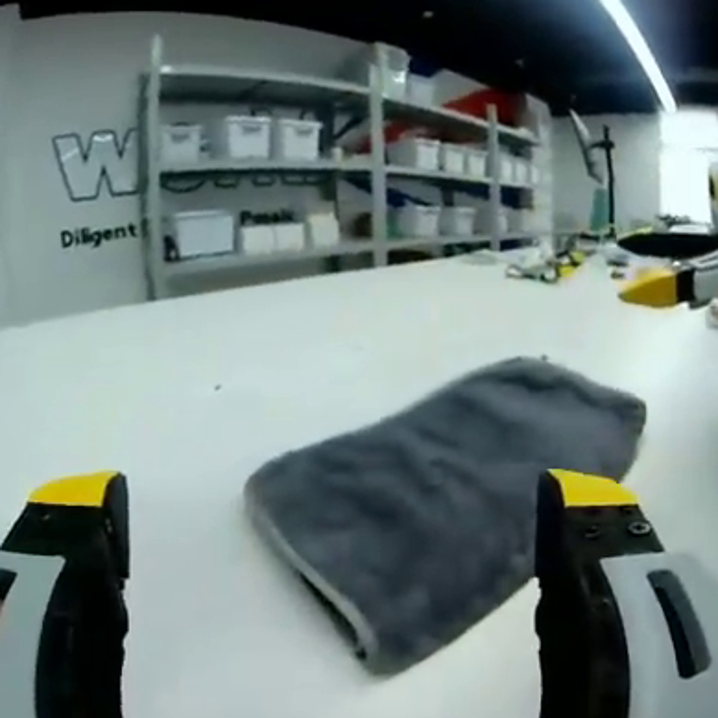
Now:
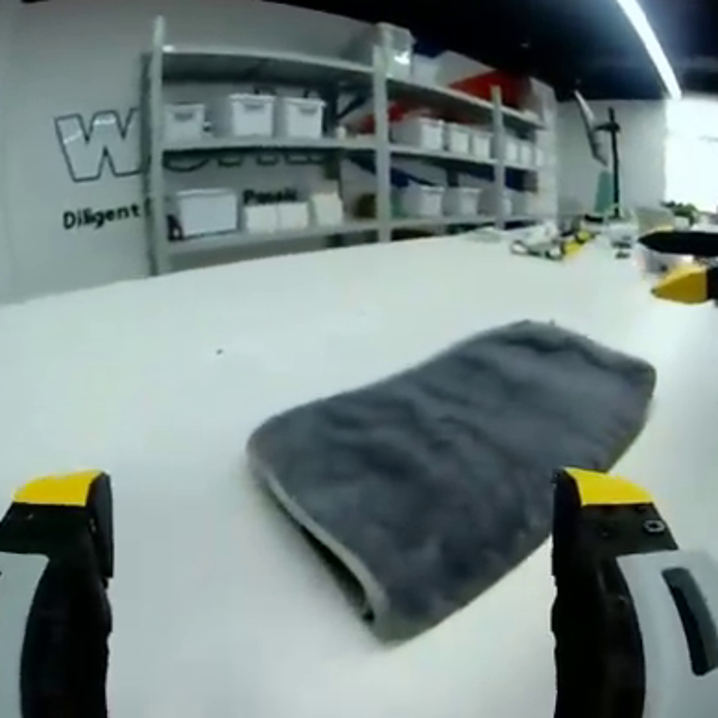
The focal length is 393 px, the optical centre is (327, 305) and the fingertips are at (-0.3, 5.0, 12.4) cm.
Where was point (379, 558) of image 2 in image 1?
[370, 604]
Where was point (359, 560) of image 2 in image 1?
[352, 605]
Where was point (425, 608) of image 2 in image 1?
[412, 647]
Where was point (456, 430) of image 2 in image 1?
[447, 475]
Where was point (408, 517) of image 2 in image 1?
[398, 565]
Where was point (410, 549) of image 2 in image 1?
[399, 596]
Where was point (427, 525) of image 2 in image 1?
[416, 572]
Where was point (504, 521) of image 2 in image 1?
[489, 567]
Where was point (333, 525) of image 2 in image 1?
[327, 572]
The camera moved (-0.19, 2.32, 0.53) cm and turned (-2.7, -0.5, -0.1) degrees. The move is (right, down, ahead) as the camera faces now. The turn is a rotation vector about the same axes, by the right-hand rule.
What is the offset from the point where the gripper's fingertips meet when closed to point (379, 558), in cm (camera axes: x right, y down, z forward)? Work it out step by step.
In image 1: (370, 604)
Lens distortion: too large to triangulate
Depth ~ 15.1 cm
Right of the camera ~ 2.4 cm
Down from the camera ~ 11.5 cm
Offset = (right, down, depth) - fingertips = (2.4, 11.5, 15.1) - (-0.3, 5.0, 12.4) = (2.7, 6.5, 2.7) cm
Is that point where the fingertips would close? no
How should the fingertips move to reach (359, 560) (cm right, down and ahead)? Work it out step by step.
In image 1: (352, 605)
Lens distortion: too large to triangulate
Depth ~ 15.0 cm
Right of the camera ~ 1.4 cm
Down from the camera ~ 11.5 cm
Offset = (right, down, depth) - fingertips = (1.4, 11.5, 15.0) - (-0.3, 5.0, 12.4) = (1.7, 6.5, 2.6) cm
Is that point where the fingertips would close? no
